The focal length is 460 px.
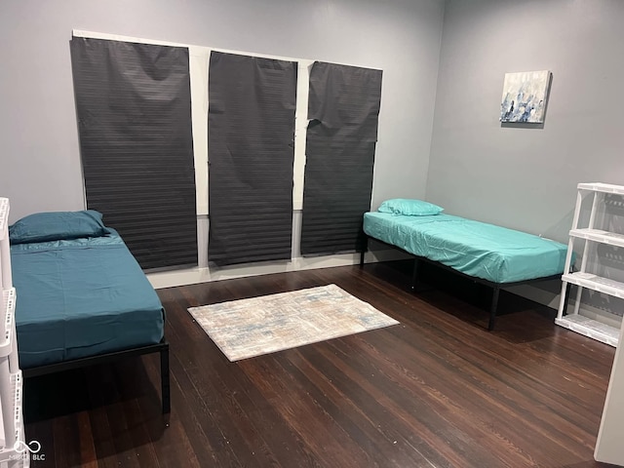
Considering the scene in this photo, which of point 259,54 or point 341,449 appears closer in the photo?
point 341,449

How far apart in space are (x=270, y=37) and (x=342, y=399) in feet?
9.95

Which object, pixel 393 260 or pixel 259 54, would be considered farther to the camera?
pixel 393 260

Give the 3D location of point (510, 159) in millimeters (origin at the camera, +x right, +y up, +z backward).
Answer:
(1804, 678, -4191)

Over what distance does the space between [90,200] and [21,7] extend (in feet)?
4.49

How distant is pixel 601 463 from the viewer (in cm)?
206

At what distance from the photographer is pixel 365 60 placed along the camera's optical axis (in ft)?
14.7

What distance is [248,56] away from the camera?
12.7 feet

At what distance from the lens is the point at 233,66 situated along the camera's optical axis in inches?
151

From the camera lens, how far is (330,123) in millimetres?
4402

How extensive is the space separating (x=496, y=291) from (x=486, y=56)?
7.71 ft

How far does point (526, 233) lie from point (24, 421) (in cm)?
386

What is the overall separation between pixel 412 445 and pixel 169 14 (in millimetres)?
3416

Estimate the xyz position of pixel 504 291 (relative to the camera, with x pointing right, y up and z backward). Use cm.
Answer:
(179, -53, -429)

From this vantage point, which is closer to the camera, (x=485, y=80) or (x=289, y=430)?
(x=289, y=430)

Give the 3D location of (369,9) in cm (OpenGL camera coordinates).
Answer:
(54, 213, -437)

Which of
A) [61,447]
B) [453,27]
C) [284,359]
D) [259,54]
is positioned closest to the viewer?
[61,447]

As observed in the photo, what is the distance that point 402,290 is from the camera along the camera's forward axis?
421 centimetres

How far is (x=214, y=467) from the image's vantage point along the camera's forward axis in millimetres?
1947

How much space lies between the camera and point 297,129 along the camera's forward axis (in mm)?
4281

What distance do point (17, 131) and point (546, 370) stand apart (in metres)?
3.90

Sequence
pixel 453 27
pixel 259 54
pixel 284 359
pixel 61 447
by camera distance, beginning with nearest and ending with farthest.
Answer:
pixel 61 447, pixel 284 359, pixel 259 54, pixel 453 27

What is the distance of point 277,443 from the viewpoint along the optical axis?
2117 millimetres
